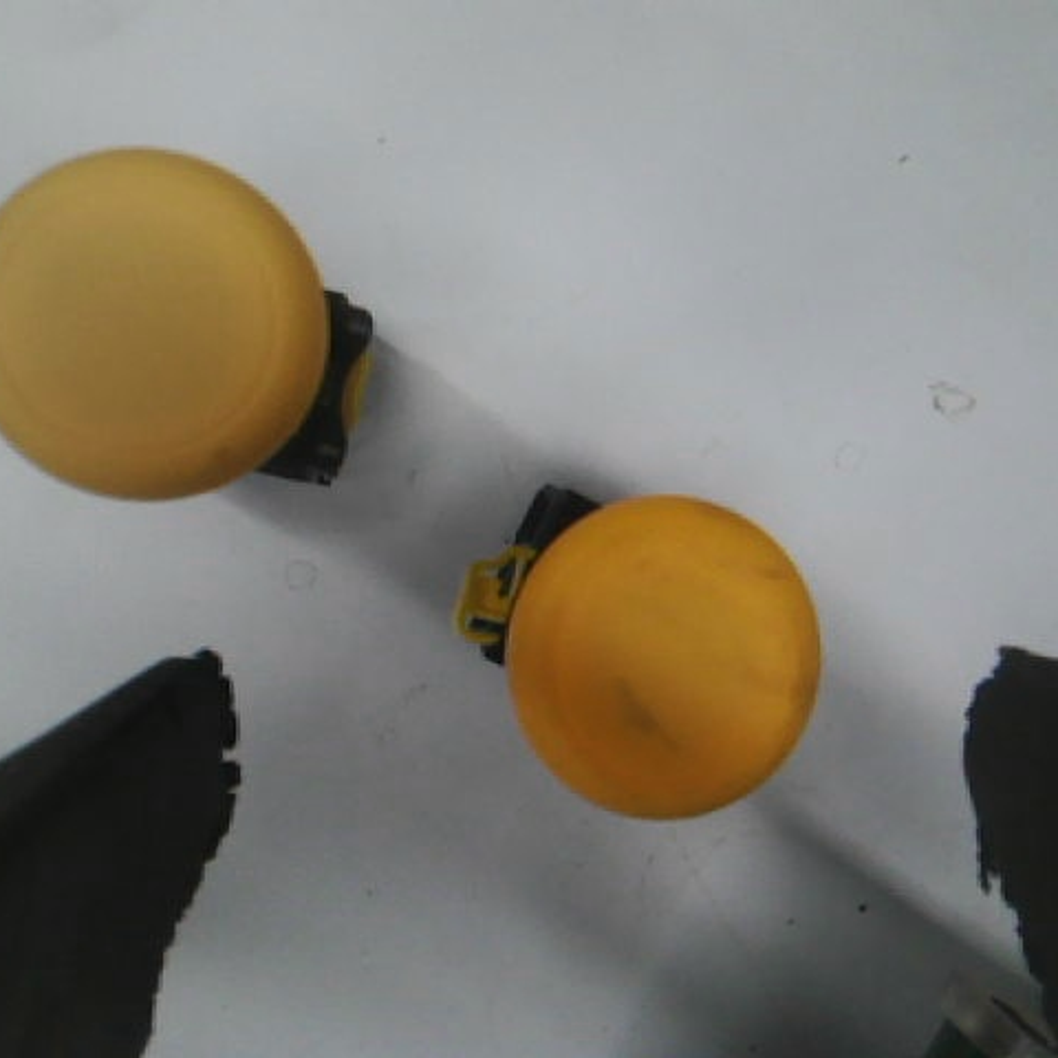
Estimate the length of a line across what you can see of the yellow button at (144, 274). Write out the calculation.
Physical size ≈ 3.8 cm
Opposite edges: (144, 150), (144, 497)
Apparent size = 497 - 150 = 347 px
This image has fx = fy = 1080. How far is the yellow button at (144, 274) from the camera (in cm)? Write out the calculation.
Distance from the camera = focal length × physical size / apparent size = 1080 × 3.8 / 347 = 11.8 cm
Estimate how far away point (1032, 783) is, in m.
0.108
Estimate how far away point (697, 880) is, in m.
0.204
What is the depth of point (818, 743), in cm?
20.8
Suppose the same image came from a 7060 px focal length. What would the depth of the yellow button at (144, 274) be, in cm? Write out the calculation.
Distance from the camera = focal length × physical size / apparent size = 7060 × 3.8 / 347 = 77.3 cm
